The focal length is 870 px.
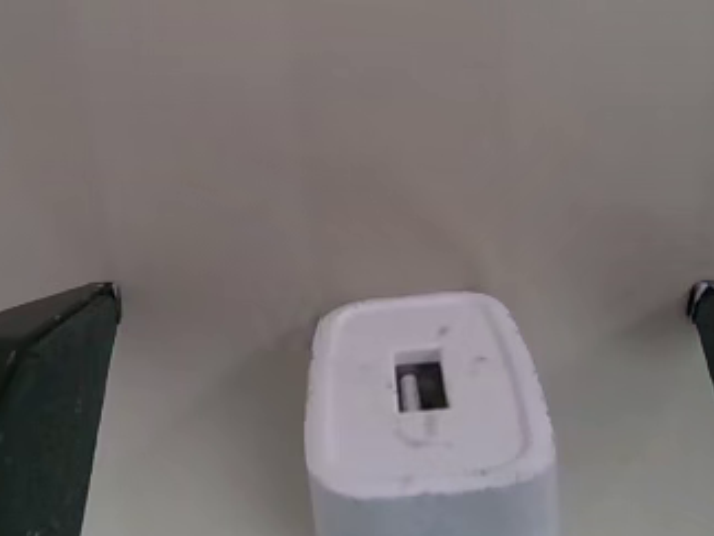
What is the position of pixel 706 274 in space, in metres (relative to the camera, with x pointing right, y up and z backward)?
(0.041, -0.001, -0.104)

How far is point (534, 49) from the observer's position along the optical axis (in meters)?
0.093

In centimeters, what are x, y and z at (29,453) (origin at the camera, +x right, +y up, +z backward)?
(-2.8, -1.6, -7.3)

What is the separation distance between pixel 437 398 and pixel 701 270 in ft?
0.125

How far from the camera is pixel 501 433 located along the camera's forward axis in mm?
84

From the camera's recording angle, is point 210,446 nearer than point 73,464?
No

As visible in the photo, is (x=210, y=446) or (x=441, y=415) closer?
(x=441, y=415)

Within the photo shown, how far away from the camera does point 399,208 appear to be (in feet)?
0.331

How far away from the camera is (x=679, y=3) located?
91 mm

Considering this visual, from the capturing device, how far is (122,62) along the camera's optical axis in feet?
0.303

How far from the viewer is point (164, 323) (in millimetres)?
106

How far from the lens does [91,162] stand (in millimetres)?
97

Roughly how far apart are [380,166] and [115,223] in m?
0.031

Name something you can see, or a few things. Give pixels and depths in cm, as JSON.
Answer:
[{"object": "white charger", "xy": [428, 477], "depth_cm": 8.1}]

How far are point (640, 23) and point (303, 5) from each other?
3.5cm

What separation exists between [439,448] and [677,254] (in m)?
0.040

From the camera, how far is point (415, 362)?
9.3cm
